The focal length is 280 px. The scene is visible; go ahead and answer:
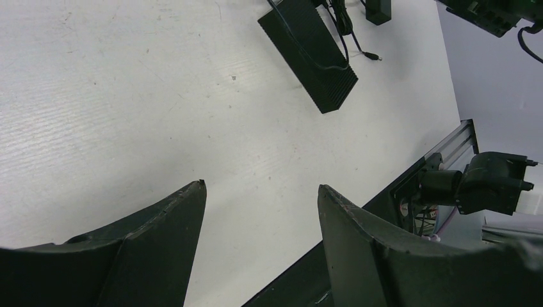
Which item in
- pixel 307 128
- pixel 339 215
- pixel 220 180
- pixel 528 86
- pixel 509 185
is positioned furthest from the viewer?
pixel 528 86

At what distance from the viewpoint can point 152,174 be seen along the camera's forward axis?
0.776 ft

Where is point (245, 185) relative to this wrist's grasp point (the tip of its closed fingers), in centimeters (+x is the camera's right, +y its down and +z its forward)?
(-2.0, 1.3, 14.2)

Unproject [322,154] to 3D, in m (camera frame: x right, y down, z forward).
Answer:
(0.069, -0.003, 0.363)

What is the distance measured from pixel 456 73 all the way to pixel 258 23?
0.583m

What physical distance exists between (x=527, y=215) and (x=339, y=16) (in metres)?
0.686

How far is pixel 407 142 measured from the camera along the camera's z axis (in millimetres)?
496

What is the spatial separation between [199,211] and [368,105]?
362 mm

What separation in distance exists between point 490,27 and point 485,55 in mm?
357

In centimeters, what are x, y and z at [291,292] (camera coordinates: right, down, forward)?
(2.5, 15.8, 32.1)

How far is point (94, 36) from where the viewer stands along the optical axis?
0.215m

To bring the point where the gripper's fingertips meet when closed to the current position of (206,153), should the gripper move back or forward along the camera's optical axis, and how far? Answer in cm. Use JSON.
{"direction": "forward", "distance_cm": 11.7}

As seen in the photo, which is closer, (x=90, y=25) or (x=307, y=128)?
(x=90, y=25)

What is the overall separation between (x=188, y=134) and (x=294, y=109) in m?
0.137

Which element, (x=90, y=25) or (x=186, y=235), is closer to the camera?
(x=186, y=235)

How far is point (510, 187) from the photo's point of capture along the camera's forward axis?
14.79 inches

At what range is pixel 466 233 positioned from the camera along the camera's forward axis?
640 mm

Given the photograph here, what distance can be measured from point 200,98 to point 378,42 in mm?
339

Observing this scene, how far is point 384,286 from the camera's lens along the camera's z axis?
0.201ft

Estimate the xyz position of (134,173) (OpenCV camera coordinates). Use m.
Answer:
(-0.112, 0.013, 0.228)

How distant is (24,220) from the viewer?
0.186 metres

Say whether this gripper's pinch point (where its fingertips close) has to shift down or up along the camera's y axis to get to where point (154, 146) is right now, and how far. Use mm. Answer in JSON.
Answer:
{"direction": "up", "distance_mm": 26}

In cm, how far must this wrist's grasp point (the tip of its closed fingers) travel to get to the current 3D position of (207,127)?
13.9

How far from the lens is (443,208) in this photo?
571mm

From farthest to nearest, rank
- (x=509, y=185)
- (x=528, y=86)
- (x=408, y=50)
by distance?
(x=528, y=86) → (x=408, y=50) → (x=509, y=185)

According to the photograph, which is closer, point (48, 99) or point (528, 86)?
point (48, 99)

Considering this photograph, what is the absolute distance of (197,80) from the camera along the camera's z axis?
0.265 m
